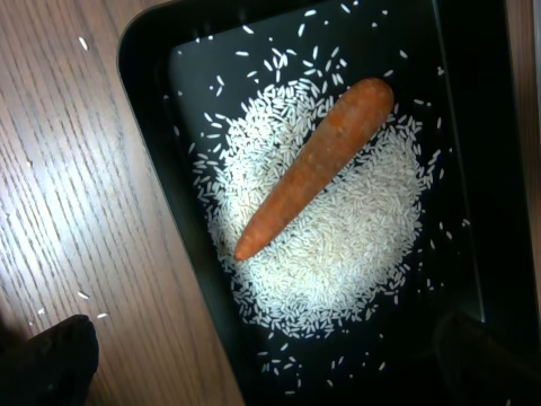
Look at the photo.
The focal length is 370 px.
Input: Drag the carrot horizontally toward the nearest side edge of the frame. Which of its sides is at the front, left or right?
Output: Right.
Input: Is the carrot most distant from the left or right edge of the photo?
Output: Left.
